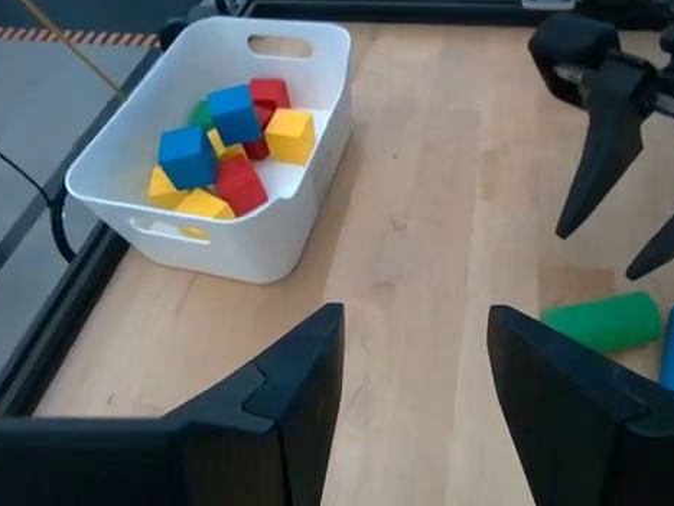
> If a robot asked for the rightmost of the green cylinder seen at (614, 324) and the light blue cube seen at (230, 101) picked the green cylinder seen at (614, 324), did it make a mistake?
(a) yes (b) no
(b) no
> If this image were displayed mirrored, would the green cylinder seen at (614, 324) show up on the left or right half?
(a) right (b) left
(b) left
